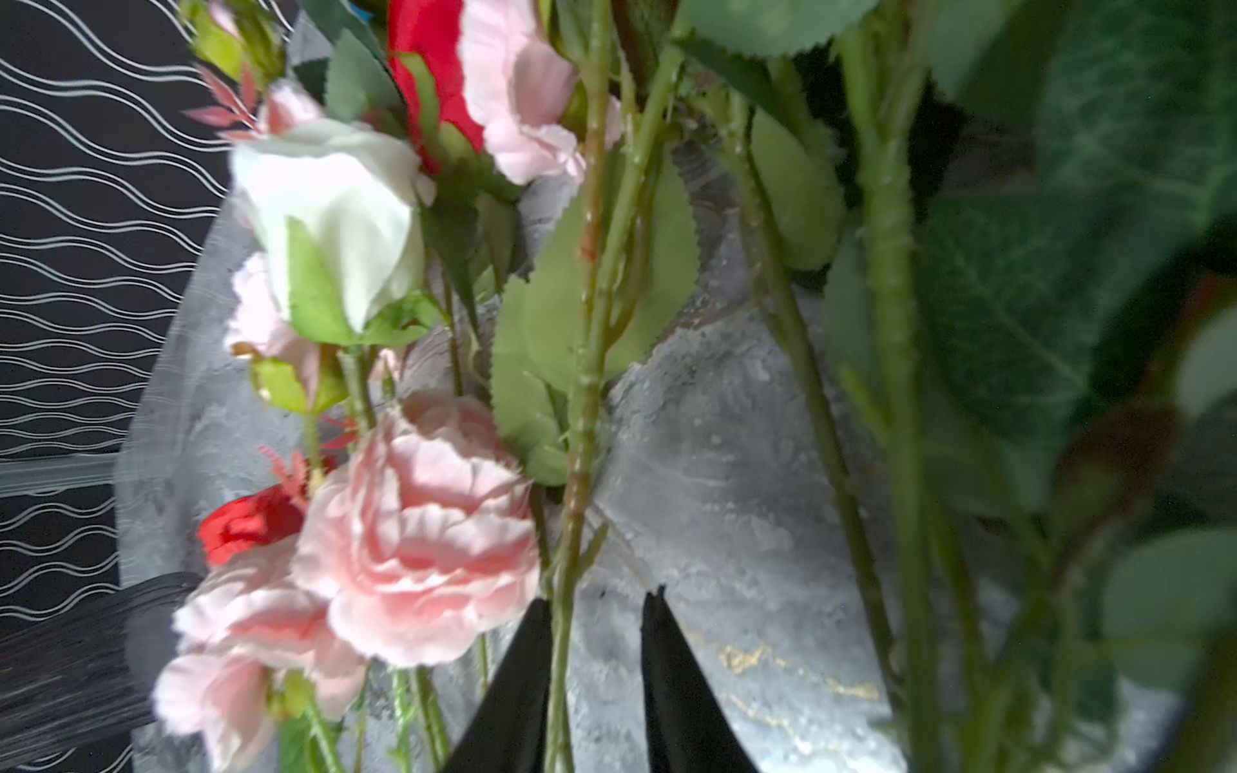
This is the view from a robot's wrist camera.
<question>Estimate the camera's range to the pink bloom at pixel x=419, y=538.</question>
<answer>approximately 11.0cm</answer>
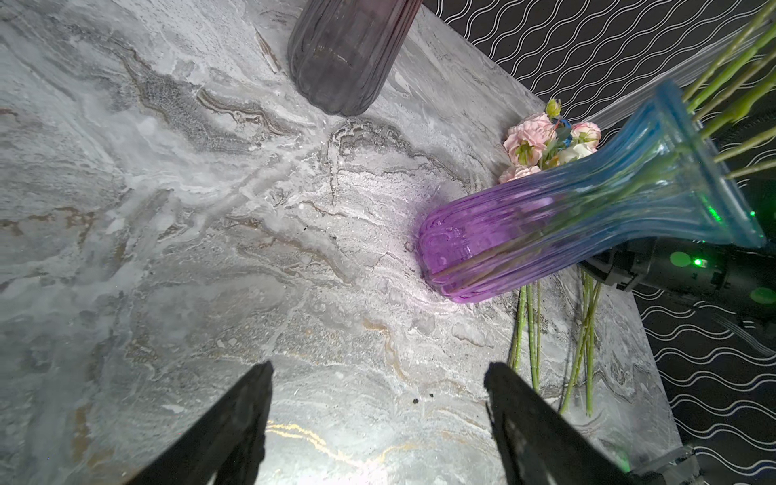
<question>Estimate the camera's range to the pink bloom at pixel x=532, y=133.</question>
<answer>approximately 47.6cm</answer>
